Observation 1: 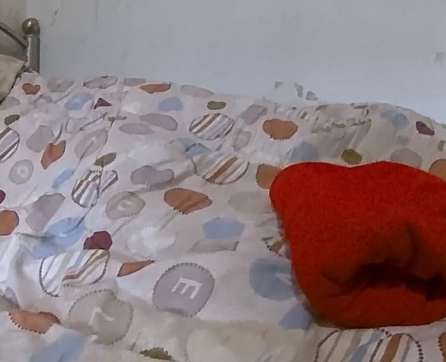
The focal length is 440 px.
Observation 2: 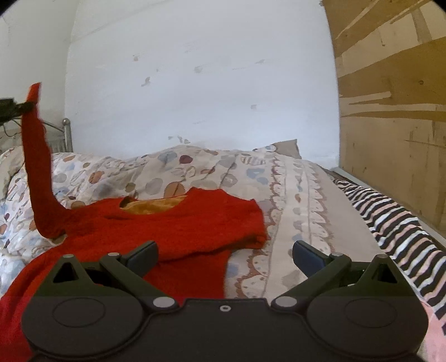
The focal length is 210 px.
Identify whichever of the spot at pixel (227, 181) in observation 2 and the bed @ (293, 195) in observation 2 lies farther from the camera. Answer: Of the spot at pixel (227, 181) in observation 2 and the bed @ (293, 195) in observation 2, the one farther from the camera is the spot at pixel (227, 181) in observation 2.
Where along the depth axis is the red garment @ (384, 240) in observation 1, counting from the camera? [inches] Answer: The distance between the lens and the red garment @ (384, 240) in observation 1 is 11.8 in.
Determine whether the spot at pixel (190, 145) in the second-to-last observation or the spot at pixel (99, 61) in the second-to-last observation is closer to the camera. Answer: Measured from the camera, the closer of the spot at pixel (190, 145) in the second-to-last observation and the spot at pixel (99, 61) in the second-to-last observation is the spot at pixel (190, 145) in the second-to-last observation.
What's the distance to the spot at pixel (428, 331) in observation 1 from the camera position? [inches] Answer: The spot at pixel (428, 331) in observation 1 lies at roughly 12.3 in from the camera.
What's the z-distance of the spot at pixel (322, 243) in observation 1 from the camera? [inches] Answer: The distance between the lens and the spot at pixel (322, 243) in observation 1 is 12.4 in.
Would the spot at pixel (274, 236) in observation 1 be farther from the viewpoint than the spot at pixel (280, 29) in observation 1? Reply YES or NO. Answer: NO.
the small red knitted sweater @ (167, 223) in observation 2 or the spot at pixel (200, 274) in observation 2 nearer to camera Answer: Comparing the small red knitted sweater @ (167, 223) in observation 2 with the spot at pixel (200, 274) in observation 2, the nearer to the camera is the spot at pixel (200, 274) in observation 2.
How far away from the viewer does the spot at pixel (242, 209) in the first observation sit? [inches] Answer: The camera's distance to the spot at pixel (242, 209) in the first observation comes out to 22.3 in.
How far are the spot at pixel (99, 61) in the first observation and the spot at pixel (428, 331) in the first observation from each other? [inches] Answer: The straight-line distance between the spot at pixel (99, 61) in the first observation and the spot at pixel (428, 331) in the first observation is 69.0 in.
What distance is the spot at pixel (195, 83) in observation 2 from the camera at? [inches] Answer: The spot at pixel (195, 83) in observation 2 appears at a camera distance of 51.8 in.
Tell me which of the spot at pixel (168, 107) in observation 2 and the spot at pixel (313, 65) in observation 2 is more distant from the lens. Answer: For the spot at pixel (168, 107) in observation 2 versus the spot at pixel (313, 65) in observation 2, the deeper object is the spot at pixel (168, 107) in observation 2.
